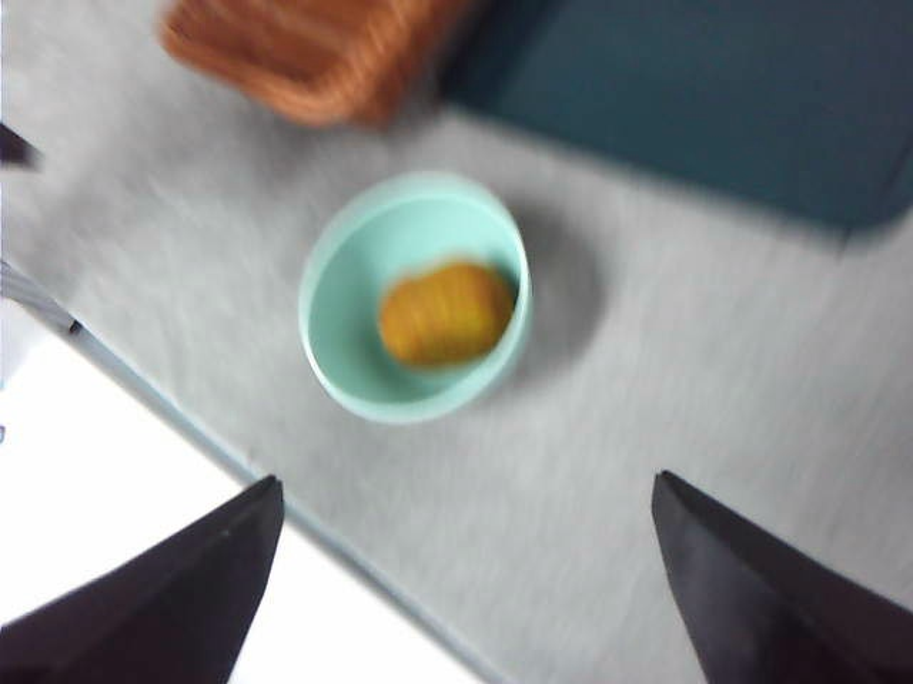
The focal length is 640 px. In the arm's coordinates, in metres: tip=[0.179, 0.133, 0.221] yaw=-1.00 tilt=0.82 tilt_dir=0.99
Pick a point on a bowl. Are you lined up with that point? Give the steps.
Bowl: at (344, 315)
Going straight down, the gripper lands at: (639, 549)
Error right in the image ~ -0.132 m
Error up in the image ~ 0.115 m
Image right, in the arm's axes = (cos(yaw), sin(yaw)) = (cos(-1.00), sin(-1.00)) = (0.540, -0.841)
Image up, in the arm's axes = (-sin(yaw), cos(yaw)) = (0.841, 0.540)
Move = error right * image right + error up * image up = -0.132 * (0.540, -0.841) + 0.115 * (0.841, 0.540) = (0.025, 0.173) m
Target = tip + move = (0.179, 0.133) + (0.025, 0.173) = (0.204, 0.306) m
Distance to move = sqrt(0.025**2 + 0.173**2) = 0.175 m
Lined up (within 0.02 m)? 0.175 >= 0.02, so no
